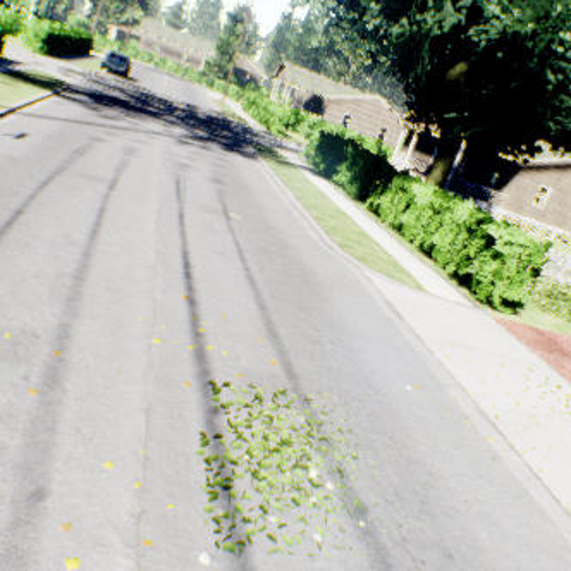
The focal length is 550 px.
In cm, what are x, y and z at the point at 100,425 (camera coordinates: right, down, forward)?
(-163, 124, 524)

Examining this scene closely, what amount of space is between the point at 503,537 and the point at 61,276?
6.27 m

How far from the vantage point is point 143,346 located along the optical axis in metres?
6.77

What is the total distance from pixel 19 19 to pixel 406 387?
48.7m

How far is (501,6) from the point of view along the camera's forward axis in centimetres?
1437

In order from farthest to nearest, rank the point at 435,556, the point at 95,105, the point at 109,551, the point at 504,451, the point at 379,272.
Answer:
1. the point at 95,105
2. the point at 379,272
3. the point at 504,451
4. the point at 435,556
5. the point at 109,551

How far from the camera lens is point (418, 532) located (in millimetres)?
5120

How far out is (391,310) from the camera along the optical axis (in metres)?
11.0

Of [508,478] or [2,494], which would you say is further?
[508,478]

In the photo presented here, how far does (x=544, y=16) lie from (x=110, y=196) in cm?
1092

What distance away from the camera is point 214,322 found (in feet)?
26.1

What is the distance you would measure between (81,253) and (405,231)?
39.5 ft

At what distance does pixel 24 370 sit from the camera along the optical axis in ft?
18.6

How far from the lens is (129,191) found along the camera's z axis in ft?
42.8

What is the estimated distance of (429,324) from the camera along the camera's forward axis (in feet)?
35.8

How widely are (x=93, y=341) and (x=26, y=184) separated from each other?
5.85 m

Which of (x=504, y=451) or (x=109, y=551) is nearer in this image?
(x=109, y=551)

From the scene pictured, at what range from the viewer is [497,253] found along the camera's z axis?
44.5 feet

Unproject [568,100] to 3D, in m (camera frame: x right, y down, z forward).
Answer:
(7.46, -4.88, 13.51)

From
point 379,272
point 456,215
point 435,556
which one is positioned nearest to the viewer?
point 435,556

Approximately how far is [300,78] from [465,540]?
64.0 meters

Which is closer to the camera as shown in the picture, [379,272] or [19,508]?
[19,508]

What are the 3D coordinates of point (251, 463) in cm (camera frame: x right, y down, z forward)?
(-28, 165, 532)
